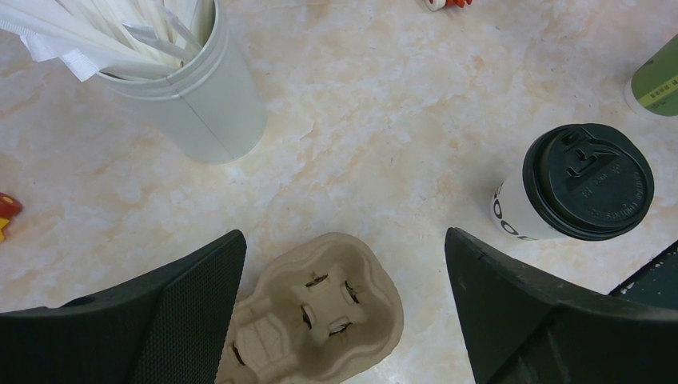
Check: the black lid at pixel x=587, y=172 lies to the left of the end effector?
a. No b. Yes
a. No
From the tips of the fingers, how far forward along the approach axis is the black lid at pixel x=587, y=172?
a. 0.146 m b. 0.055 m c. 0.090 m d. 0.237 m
c. 0.090 m
